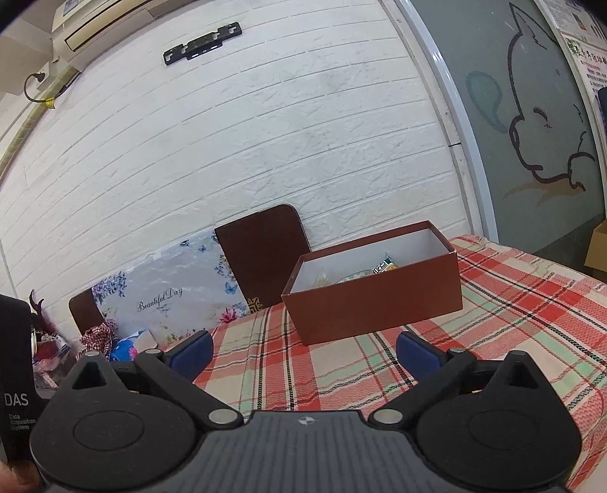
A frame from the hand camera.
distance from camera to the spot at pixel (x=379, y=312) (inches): 17.3
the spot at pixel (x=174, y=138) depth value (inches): 25.6
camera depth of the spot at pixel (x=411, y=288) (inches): 16.2
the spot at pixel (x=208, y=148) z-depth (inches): 26.2
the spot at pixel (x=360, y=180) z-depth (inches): 28.3
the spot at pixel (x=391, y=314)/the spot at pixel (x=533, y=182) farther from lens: spot at pixel (x=533, y=182)
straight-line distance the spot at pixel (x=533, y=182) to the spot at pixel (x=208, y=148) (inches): 41.7
